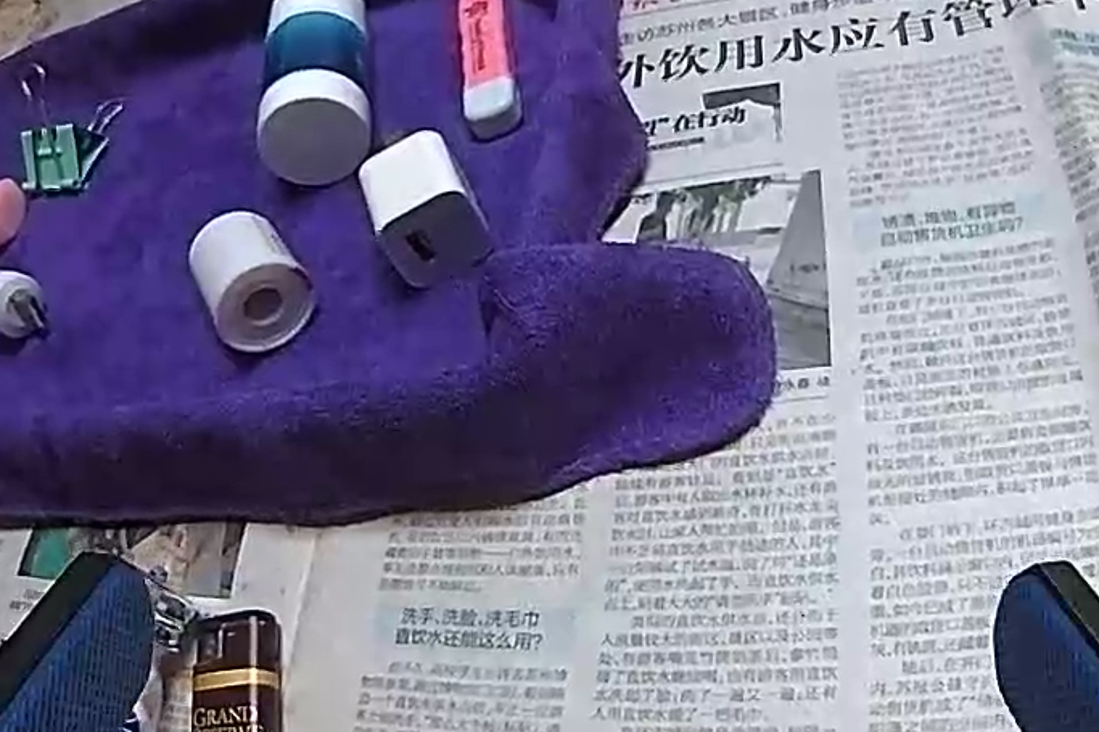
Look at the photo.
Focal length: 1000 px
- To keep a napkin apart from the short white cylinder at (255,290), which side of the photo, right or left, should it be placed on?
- right
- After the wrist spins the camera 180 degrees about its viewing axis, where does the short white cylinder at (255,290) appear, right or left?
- right
